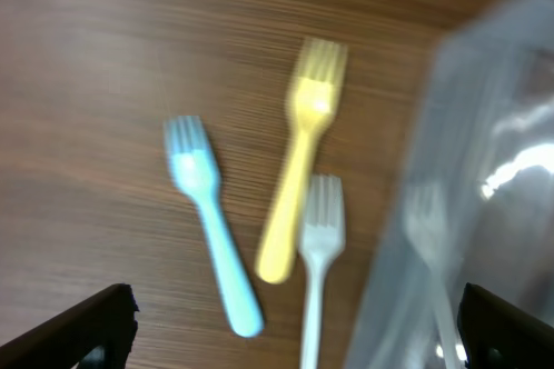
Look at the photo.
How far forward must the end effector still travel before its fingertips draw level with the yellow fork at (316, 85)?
I'd say 15.3 centimeters.
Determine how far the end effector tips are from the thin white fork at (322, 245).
The gap is 14.1 centimeters.
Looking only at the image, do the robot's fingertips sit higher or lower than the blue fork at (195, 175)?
The robot's fingertips are lower in the image.
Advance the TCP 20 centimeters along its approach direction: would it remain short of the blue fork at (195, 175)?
No.
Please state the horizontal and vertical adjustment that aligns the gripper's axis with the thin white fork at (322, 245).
The gripper should go 1.5 centimeters to the right and 7.2 centimeters down.
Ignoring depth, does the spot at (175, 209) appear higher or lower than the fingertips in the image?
In the image, the spot at (175, 209) appears higher than the fingertips.
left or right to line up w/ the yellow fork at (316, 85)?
Right, as far as I can tell.
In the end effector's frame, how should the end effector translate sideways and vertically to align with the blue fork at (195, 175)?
To center the blue fork at (195, 175) on the tool axis, the gripper moves 6.3 centimeters to the left and 2.6 centimeters down.
